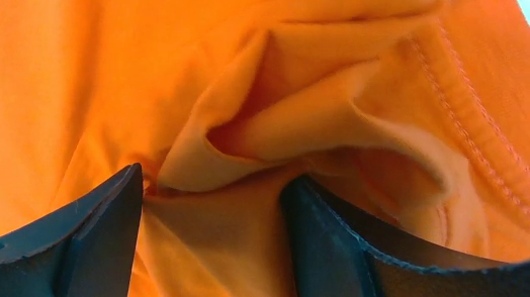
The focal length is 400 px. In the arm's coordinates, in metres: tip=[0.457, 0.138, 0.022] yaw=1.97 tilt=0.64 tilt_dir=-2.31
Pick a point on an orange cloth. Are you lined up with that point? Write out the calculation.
Orange cloth: pixel (237, 35)
Where the gripper would land if lowered straight down: (210, 175)
Gap right in the picture ≈ 0.011 m
Gap up in the picture ≈ 0.053 m
Picture right, in the arm's axes = (cos(yaw), sin(yaw)) = (cos(1.97), sin(1.97)) = (-0.389, 0.921)
Picture up, in the arm's axes = (-sin(yaw), cos(yaw)) = (-0.921, -0.389)
Move = gap right · picture right + gap up · picture up = 0.011 · (-0.389, 0.921) + 0.053 · (-0.921, -0.389) = (-0.053, -0.010) m
Goal = tip + move = (0.457, 0.138) + (-0.053, -0.010) = (0.404, 0.128) m
Distance to move = √((-0.053)² + (-0.010)²) = 0.054 m
Lined up (within 0.02 m)? 0.054 ≥ 0.02, so no
